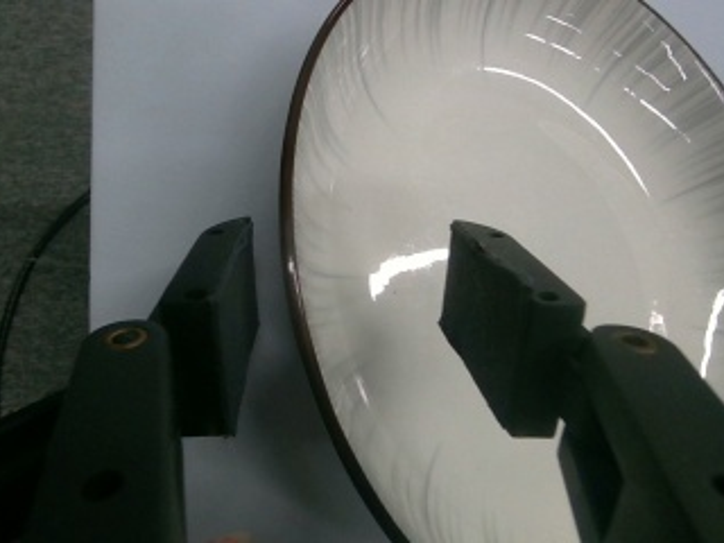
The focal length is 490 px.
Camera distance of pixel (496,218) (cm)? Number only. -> 14.7
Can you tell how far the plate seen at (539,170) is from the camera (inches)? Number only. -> 6.3
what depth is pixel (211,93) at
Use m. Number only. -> 0.123
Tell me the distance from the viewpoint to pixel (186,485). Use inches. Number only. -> 3.8
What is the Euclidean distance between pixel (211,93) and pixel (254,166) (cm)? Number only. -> 2.2
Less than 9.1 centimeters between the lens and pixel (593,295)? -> no
